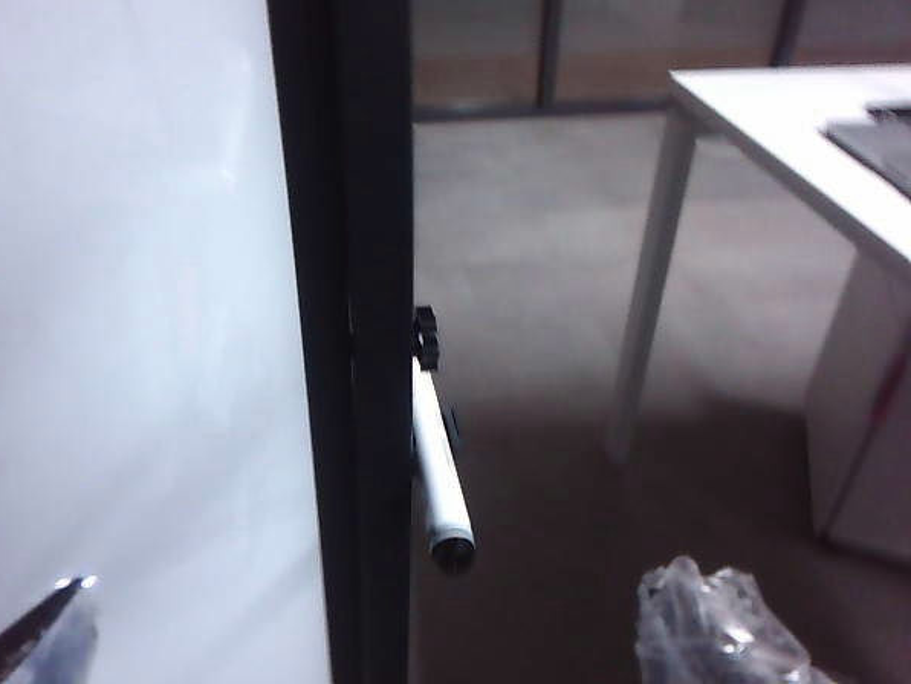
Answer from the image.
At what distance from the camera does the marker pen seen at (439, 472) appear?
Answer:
26.4cm
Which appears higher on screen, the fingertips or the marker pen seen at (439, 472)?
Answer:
the marker pen seen at (439, 472)
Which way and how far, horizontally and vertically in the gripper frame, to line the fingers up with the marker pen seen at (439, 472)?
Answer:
1.0cm to the right; 10.7cm down
